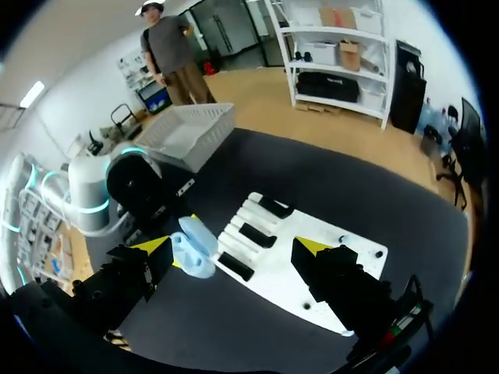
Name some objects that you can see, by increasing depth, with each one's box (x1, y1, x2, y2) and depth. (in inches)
1. white board: [216, 192, 388, 336]; 8.8 in
2. white plastic basket: [136, 104, 235, 173]; 22.3 in
3. white metal shelf: [295, 94, 384, 119]; 50.8 in
4. black bag: [296, 72, 359, 103]; 55.9 in

